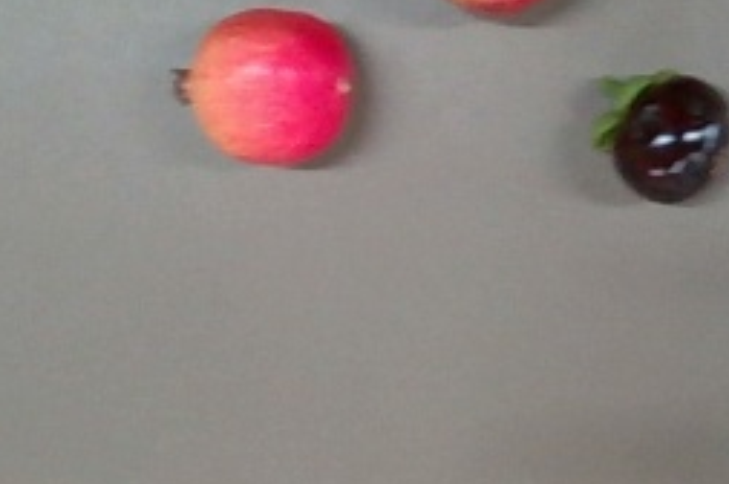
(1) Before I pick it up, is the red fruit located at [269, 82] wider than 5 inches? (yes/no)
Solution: no
